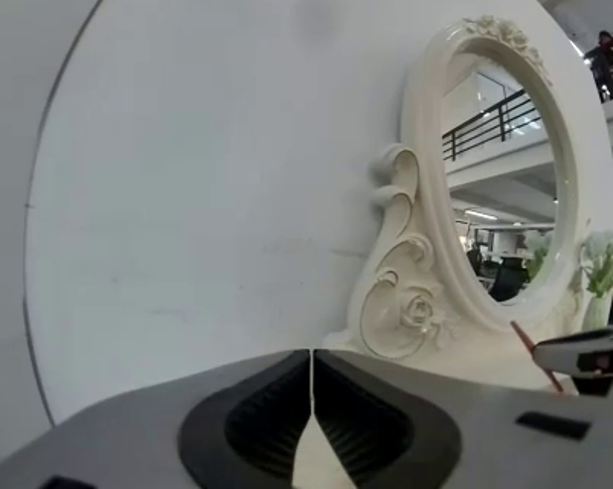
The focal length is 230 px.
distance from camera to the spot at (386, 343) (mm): 311
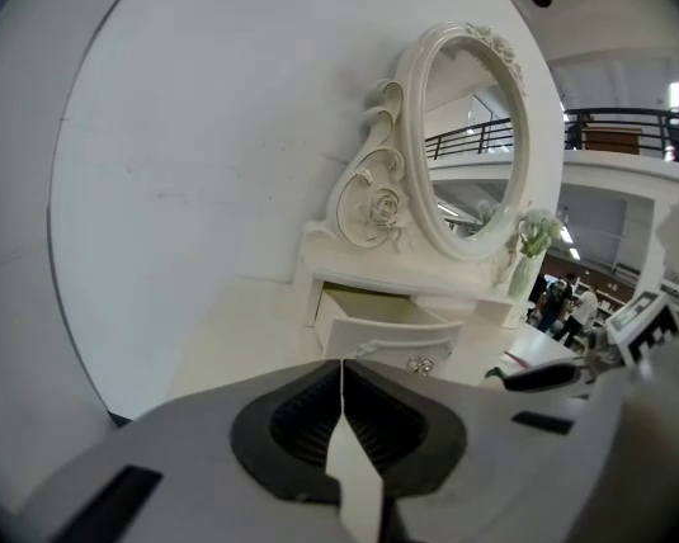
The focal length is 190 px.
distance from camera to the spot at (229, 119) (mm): 242
